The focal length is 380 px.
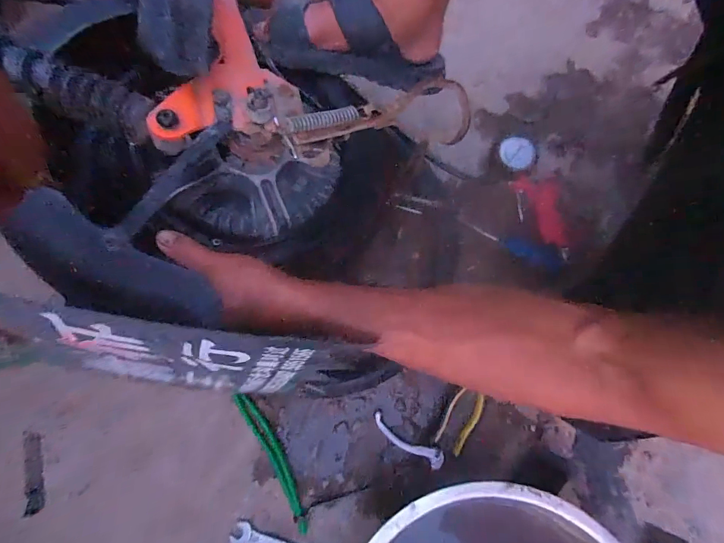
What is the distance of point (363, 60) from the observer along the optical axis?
48.3 cm

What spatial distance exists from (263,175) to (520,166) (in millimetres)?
437

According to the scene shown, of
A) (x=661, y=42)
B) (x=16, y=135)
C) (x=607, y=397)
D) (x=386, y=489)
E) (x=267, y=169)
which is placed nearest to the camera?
(x=607, y=397)

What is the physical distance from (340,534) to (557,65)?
89.4 centimetres

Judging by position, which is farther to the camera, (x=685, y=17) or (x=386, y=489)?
(x=685, y=17)

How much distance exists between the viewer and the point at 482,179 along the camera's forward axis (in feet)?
2.051

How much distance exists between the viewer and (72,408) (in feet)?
1.877

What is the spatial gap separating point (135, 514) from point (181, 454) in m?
0.106

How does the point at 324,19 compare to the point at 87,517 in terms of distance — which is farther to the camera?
the point at 87,517

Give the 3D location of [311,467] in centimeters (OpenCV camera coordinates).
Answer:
(-7.3, 28.3, 54.9)

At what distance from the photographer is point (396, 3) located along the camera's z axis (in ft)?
1.438

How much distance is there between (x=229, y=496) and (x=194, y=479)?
0.197 feet

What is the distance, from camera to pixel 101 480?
1.848 feet

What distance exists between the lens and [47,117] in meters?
0.300

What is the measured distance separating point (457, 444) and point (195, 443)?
1.262ft

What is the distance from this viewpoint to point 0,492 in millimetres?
531

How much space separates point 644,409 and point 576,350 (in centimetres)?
5.0

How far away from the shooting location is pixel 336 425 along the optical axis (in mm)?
565

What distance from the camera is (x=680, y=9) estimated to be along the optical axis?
70.1 centimetres

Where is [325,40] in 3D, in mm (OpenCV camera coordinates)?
(-45, -287, 470)

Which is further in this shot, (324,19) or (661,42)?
(661,42)

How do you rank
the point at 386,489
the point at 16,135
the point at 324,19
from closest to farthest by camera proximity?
the point at 16,135, the point at 324,19, the point at 386,489

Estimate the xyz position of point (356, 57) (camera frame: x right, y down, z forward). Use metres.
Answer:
(-0.007, -0.271, 0.481)
